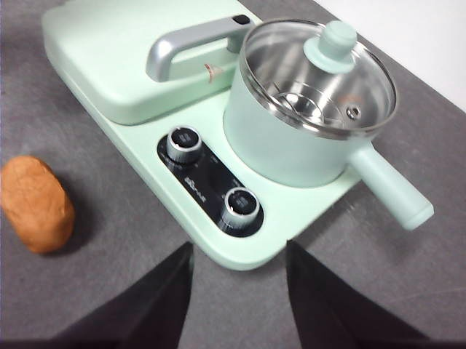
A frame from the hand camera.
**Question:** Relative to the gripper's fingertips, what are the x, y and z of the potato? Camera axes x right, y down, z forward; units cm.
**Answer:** (-16.9, -0.1, 15.3)

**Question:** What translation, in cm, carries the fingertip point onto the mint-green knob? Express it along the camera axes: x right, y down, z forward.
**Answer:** (7.9, -13.8, 16.8)

